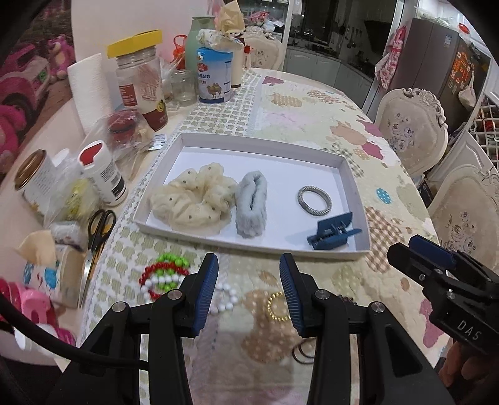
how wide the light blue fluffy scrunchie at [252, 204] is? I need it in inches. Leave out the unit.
1.5
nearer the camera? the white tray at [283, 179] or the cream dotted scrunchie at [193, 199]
cream dotted scrunchie
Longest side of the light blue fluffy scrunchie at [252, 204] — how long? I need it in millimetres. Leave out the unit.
92
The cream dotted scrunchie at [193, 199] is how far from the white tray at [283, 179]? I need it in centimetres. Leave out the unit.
16.1
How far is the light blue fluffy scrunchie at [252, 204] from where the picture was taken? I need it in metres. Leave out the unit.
0.239
